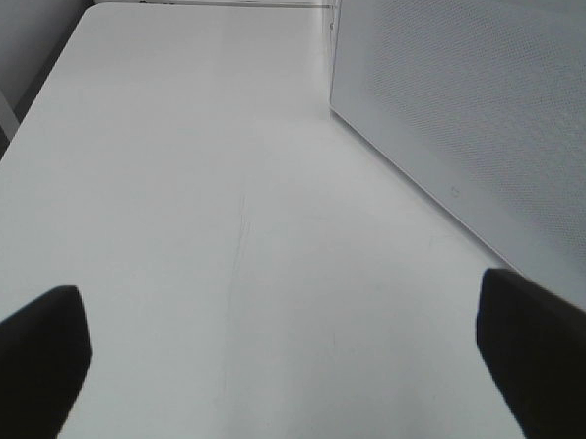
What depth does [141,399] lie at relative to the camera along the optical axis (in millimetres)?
356

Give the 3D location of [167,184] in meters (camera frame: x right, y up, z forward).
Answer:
(-0.124, 0.035, 0.480)

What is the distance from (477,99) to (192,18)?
453 millimetres

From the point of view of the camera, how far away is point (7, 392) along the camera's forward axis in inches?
3.53

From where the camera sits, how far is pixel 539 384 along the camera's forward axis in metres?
0.101

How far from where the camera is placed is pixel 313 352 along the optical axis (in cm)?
37.8

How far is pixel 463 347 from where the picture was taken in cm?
38.1

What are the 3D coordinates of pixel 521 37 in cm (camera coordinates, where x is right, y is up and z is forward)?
(14.6, 11.6, 31.0)

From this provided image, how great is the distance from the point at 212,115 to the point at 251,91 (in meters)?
0.061

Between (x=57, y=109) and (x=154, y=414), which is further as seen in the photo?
(x=57, y=109)

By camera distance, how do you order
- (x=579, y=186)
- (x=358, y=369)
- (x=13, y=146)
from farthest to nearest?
(x=13, y=146) → (x=358, y=369) → (x=579, y=186)

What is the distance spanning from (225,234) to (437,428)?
0.228m

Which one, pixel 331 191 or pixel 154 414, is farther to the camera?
pixel 331 191

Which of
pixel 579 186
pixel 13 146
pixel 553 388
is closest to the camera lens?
pixel 553 388

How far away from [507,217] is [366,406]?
183mm

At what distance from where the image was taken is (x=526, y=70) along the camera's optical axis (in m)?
0.317

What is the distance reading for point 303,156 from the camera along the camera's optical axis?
504 mm

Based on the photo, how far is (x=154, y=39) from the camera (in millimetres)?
634

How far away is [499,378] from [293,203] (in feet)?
1.171

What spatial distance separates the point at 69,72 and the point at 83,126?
108mm

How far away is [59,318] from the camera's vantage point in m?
0.107

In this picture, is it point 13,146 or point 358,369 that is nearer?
point 358,369

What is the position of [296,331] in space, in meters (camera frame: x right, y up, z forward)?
(0.003, -0.088, 0.388)
